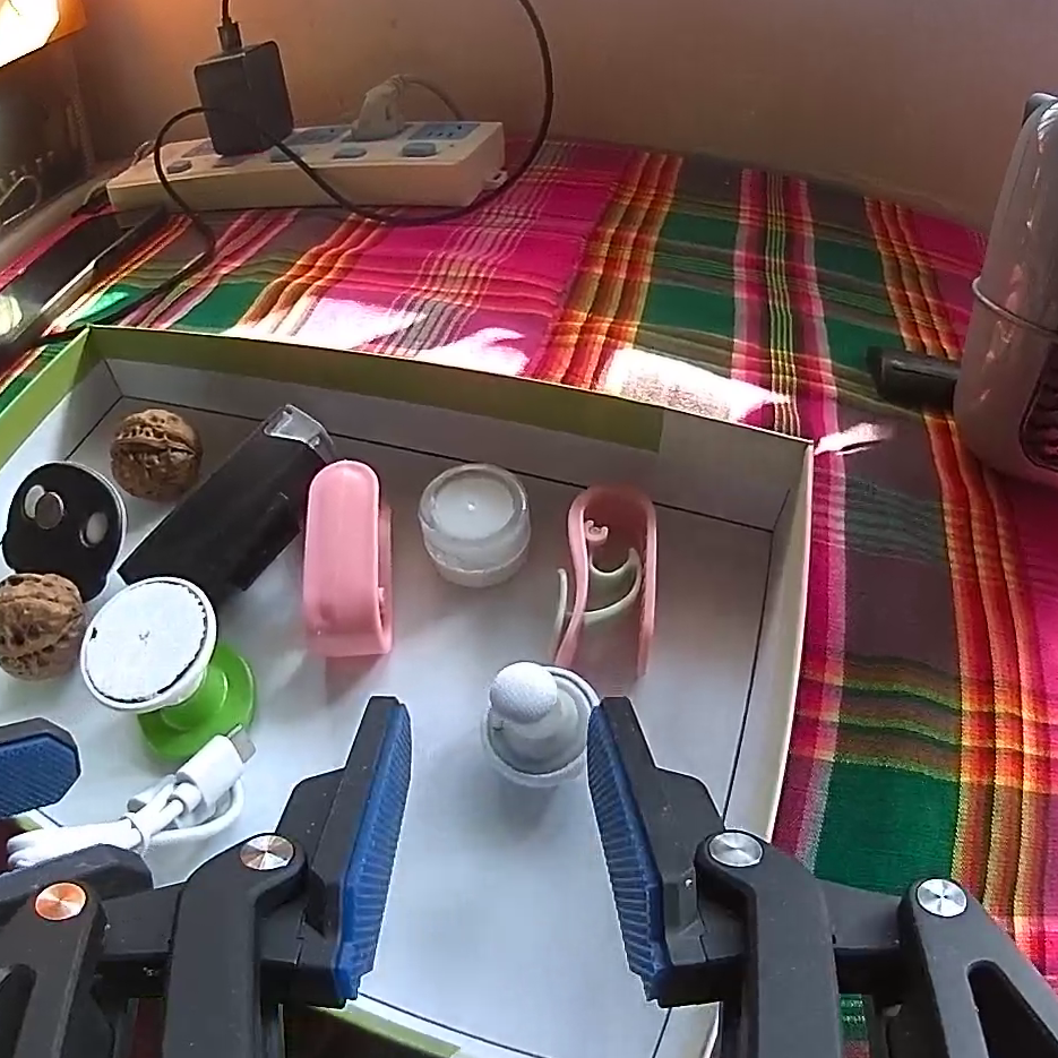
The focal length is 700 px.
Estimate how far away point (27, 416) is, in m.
0.198
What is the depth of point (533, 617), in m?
0.170
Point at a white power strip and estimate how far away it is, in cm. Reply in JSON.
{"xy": [443, 165], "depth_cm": 31.0}
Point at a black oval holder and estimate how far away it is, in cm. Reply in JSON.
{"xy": [66, 517], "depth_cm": 17.7}
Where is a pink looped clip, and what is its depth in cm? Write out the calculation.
Position in the image: (349, 609)
Endpoints: (304, 558), (389, 558)
Apparent size = 389 - 304 = 85 px
Real size ~ 2.0 cm
Depth = focal length * real size / apparent size = 700 * 2.0 / 85 = 16.5 cm
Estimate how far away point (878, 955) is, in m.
0.062
